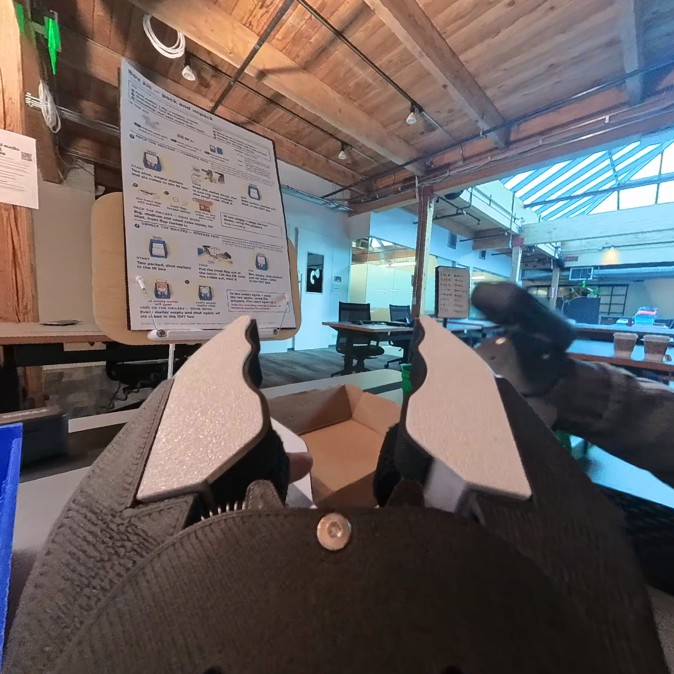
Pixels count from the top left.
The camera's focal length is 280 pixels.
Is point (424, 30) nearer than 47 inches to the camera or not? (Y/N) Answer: N
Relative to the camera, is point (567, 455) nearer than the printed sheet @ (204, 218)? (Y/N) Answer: Y
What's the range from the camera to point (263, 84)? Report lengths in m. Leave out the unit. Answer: 3.324
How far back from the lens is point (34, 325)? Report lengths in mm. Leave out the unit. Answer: 1558
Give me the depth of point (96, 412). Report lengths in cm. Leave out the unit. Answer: 225.9
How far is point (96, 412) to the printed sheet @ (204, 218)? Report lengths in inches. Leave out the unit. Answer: 100.9
